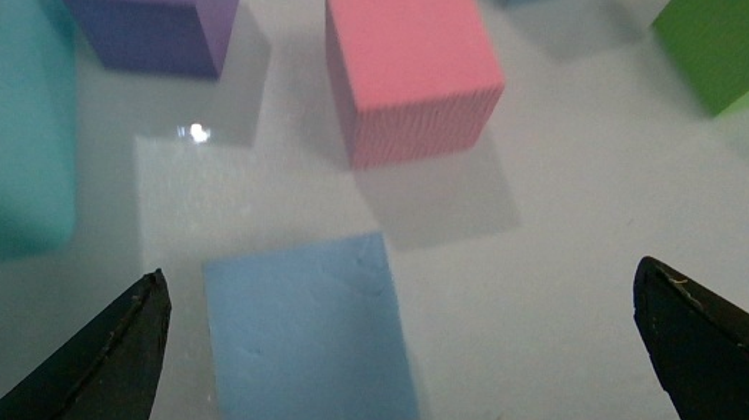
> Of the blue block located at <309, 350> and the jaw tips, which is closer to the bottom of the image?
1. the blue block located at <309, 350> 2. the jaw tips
1. the blue block located at <309, 350>
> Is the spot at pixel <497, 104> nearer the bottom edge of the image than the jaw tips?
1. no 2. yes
1. no
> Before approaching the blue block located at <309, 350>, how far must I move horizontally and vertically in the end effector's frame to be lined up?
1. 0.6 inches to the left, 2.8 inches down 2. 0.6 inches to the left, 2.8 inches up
1. 0.6 inches to the left, 2.8 inches down
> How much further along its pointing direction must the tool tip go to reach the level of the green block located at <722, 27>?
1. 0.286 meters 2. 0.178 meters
2. 0.178 meters
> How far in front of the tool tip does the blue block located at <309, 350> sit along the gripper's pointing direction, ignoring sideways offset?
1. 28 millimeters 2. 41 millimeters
2. 41 millimeters
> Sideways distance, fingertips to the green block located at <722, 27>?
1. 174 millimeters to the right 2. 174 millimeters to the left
1. 174 millimeters to the right
